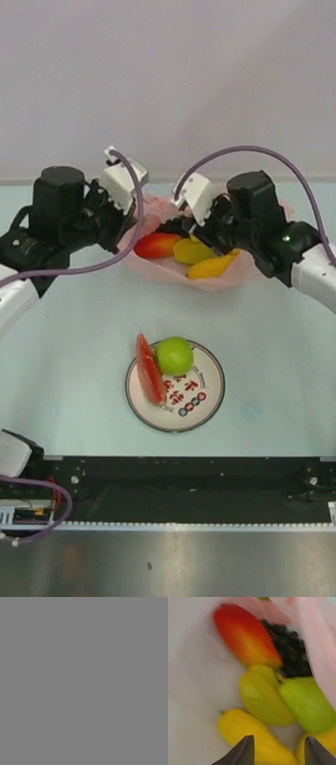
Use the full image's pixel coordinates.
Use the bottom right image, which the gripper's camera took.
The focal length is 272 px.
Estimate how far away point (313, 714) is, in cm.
35.0
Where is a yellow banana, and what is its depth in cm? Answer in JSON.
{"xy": [241, 724], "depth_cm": 34.2}
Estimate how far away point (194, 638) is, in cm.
37.5
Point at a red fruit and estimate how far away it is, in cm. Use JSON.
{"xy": [243, 635], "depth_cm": 36.5}
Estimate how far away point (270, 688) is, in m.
0.354
